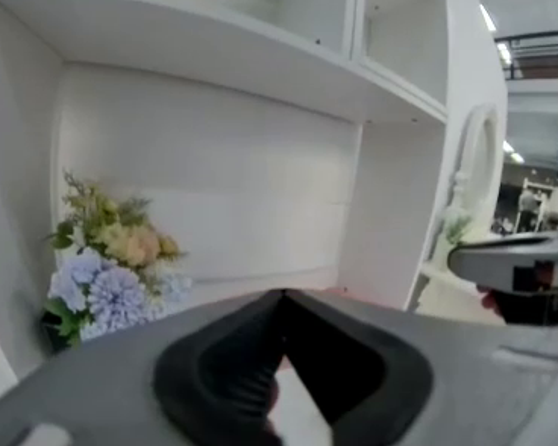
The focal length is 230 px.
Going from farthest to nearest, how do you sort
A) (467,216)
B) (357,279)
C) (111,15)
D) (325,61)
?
1. (467,216)
2. (357,279)
3. (325,61)
4. (111,15)

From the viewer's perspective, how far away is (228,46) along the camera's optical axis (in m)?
0.204

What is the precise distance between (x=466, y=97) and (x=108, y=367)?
1416 millimetres

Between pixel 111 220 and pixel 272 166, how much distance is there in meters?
0.331

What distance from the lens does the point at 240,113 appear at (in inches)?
16.34

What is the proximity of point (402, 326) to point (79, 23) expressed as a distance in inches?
14.06

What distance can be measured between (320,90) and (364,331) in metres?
0.362

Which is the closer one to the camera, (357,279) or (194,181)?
(194,181)

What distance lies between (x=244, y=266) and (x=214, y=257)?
0.263 feet

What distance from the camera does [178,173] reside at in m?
0.403

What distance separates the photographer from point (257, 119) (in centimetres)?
43.6

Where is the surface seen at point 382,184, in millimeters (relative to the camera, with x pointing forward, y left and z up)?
(522, -252, 88)

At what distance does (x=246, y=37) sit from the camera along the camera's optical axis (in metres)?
0.180

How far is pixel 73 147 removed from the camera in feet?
0.976

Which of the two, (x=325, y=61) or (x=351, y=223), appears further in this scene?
(x=351, y=223)

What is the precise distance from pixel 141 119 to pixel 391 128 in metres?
0.537

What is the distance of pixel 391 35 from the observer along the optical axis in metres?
0.409

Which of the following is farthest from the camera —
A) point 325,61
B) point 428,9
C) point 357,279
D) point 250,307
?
point 357,279

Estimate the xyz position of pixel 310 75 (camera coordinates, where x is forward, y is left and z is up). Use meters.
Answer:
(0.267, -0.044, 0.199)

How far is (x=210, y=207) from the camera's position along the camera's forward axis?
1.493ft

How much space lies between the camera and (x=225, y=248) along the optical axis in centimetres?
50.3

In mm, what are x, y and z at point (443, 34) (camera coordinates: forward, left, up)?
(308, -346, 365)
